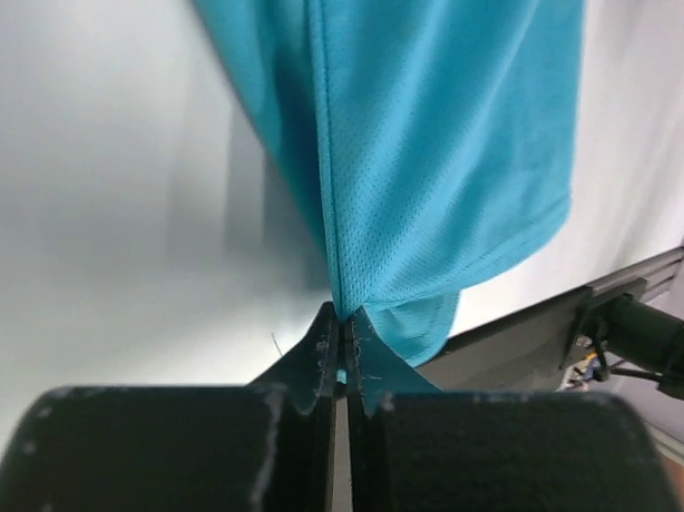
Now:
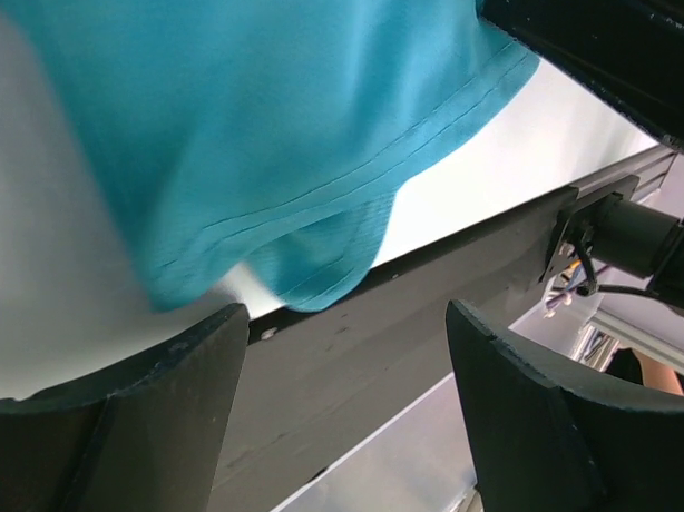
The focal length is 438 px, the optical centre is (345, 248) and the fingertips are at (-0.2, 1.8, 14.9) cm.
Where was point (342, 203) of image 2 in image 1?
[428, 293]
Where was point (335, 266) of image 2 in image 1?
[418, 338]
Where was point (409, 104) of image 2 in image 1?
[482, 240]
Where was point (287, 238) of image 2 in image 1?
[387, 313]
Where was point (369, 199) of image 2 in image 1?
[445, 292]
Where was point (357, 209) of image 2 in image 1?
[434, 298]
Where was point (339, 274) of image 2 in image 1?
[424, 345]
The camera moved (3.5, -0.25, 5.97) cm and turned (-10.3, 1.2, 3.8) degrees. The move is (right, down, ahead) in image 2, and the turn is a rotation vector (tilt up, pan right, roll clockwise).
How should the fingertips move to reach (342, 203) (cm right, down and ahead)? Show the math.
Same point in image 1: (428, 293)
Lens distortion: small
Without the rotation = (428, 293) rotated by (10.3, -1.2, -3.8) degrees = (419, 209)
Disparity in x = 419 - 342 = 77 px
Pixels from centre = 419 - 345 = 74 px
Depth = (focal length × move right - pixels from centre × move ahead) / disparity = (438 × 3.5 - 74 × 5.97) / 77 = (1533 - 441.78) / 77 = 1091.22 / 77 = 14.2 cm
Right of the camera = (x - centre x) × depth / focal length = (342 - 345) × 14.2 / 438 = -0.1 cm
Down from the camera = (y - centre y) × depth / focal length = (203 - 248) × 14.2 / 438 = -1.5 cm
Offset = (right, down, depth) - fingertips = (-0.1, -1.5, 14.2) - (-0.2, 1.8, 14.9) = (0.1, -3.3, -0.7) cm
Is that point where the fingertips would close? no
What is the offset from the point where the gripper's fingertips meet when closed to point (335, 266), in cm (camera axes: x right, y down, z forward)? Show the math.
Same point in image 1: (418, 338)
Lens distortion: small
Without the rotation = (418, 338) rotated by (10.3, -1.2, -3.8) degrees = (410, 253)
Disparity in x = 410 - 335 = 75 px
Pixels from centre = 410 - 345 = 65 px
Depth = (focal length × move right - pixels from centre × move ahead) / disparity = (438 × 3.5 - 65 × 5.97) / 75 = (1533 - 388.05) / 75 = 1144.95 / 75 = 15.3 cm
Right of the camera = (x - centre x) × depth / focal length = (335 - 345) × 15.3 / 438 = -0.3 cm
Down from the camera = (y - centre y) × depth / focal length = (266 - 248) × 15.3 / 438 = 0.6 cm
Offset = (right, down, depth) - fingertips = (-0.3, 0.6, 15.3) - (-0.2, 1.8, 14.9) = (-0.1, -1.2, 0.4) cm
Is that point where the fingertips would close? maybe
